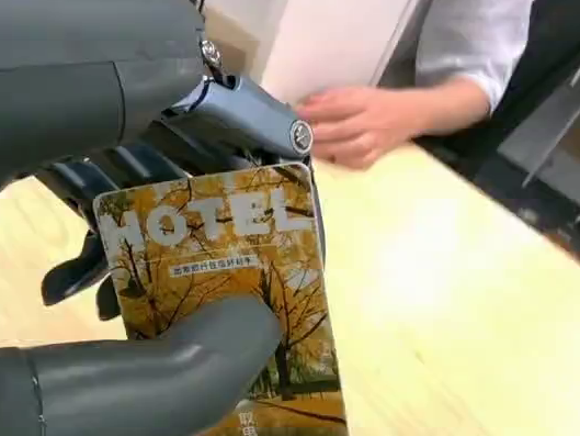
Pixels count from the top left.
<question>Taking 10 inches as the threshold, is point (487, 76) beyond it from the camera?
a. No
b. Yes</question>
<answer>b</answer>
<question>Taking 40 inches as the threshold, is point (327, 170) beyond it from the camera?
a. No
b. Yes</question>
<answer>a</answer>
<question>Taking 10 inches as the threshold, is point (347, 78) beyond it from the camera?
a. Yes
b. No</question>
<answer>a</answer>
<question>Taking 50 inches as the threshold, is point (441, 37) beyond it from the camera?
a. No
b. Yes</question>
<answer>a</answer>
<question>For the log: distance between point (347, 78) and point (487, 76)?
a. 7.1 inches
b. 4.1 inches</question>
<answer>a</answer>
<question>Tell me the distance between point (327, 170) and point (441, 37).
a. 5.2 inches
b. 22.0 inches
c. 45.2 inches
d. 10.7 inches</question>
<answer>d</answer>
